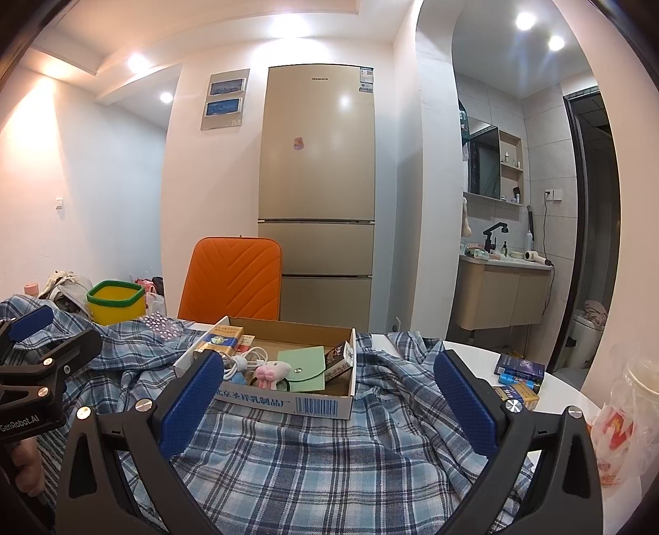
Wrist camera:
Operator: Tell me the distance from the camera to the spot at pixel [418, 353]. Measure in mm.
Robot: 413mm
Operator: Let me know the depth of the spot at pixel [489, 103]. Measure in mm.
Robot: 1377mm
Operator: Compute the depth of the spot at pixel [428, 212] in camera coordinates. Measure in mm.
Robot: 1152mm
Operator: What's the distance to the spot at pixel [329, 223] from the camera position in mm?
Robot: 1080mm
